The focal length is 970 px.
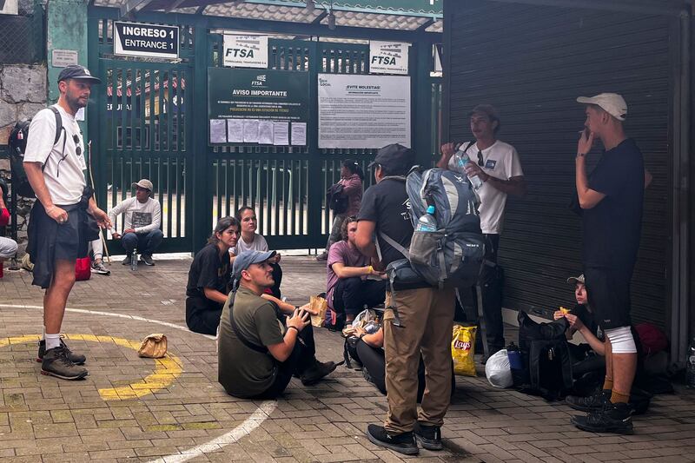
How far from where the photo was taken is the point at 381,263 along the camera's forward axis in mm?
6078

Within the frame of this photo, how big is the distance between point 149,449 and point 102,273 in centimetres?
723

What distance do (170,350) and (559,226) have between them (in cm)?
371

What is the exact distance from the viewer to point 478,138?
877cm

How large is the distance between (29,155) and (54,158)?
0.56ft

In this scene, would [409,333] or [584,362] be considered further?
[584,362]

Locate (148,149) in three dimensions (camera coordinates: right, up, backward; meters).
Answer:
(-2.79, 1.15, -13.62)

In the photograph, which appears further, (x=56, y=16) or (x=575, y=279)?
(x=56, y=16)

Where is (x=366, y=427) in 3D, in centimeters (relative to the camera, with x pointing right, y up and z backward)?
(12, -125, -619)

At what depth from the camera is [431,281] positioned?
5.67 m

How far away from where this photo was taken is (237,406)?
655 cm

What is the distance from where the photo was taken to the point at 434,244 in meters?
5.61

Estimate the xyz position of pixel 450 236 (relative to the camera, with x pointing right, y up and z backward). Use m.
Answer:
(0.60, -0.03, -5.65)

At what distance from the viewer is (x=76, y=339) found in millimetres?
8422

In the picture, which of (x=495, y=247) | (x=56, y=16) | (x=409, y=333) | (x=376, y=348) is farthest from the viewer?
(x=56, y=16)

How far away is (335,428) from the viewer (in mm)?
6148

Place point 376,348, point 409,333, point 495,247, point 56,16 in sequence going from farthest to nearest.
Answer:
point 56,16 → point 495,247 → point 376,348 → point 409,333

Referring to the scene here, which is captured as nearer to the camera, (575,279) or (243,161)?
(575,279)

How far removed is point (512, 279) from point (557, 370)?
2690mm

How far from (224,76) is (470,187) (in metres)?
8.59

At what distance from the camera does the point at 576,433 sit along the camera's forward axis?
20.7ft

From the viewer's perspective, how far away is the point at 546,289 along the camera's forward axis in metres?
9.21

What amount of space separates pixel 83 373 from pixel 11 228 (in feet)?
20.8
